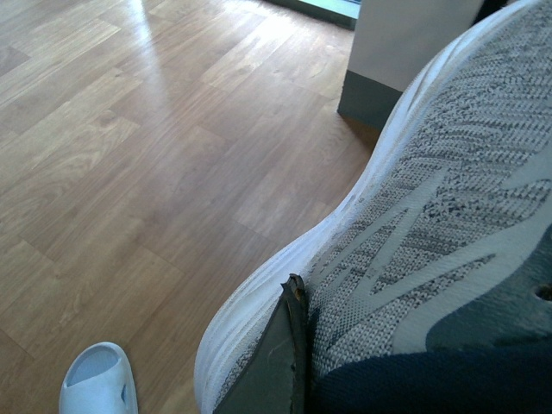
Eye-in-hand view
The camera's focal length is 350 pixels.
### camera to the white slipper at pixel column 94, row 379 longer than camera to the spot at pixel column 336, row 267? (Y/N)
Y.

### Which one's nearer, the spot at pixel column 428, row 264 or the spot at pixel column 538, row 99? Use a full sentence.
Between the spot at pixel column 428, row 264 and the spot at pixel column 538, row 99, the one more in the foreground is the spot at pixel column 428, row 264.

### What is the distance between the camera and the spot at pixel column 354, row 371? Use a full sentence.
The spot at pixel column 354, row 371 has a depth from the camera of 64 millimetres.

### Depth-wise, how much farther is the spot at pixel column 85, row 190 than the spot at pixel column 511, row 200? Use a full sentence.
Seen from the camera, the spot at pixel column 85, row 190 lies further off than the spot at pixel column 511, row 200 by about 606 millimetres.

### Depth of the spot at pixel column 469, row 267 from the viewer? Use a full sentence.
The spot at pixel column 469, row 267 lies at roughly 67 millimetres from the camera.

